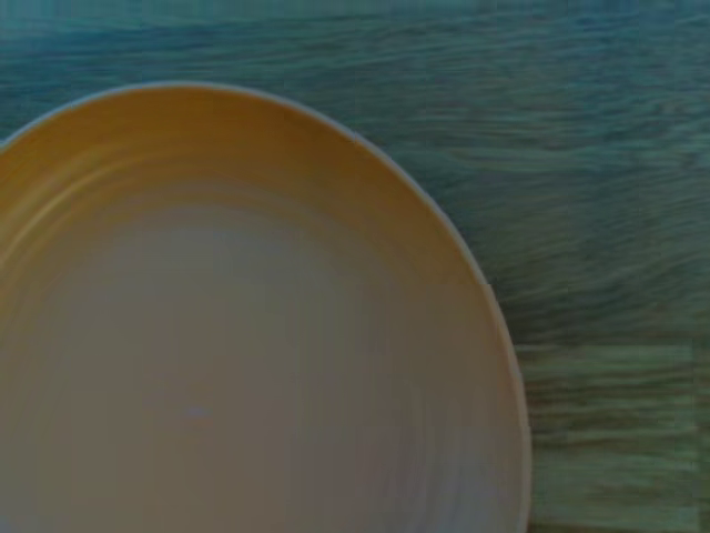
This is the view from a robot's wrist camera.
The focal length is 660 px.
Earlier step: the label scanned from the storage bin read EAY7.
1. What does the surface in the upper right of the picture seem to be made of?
Wood
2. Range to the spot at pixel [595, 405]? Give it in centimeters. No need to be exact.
Maybe 20 cm.
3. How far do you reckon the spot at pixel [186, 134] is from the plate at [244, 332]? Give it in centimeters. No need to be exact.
7 cm
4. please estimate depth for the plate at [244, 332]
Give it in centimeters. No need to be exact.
21 cm or so.
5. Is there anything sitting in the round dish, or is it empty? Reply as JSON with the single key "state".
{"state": "empty"}
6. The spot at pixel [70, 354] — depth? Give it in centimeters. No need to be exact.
Roughly 22 cm from the viewpoint.
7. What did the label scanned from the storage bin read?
The storage bin's label read EAY7.
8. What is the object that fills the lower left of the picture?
A round orange plate
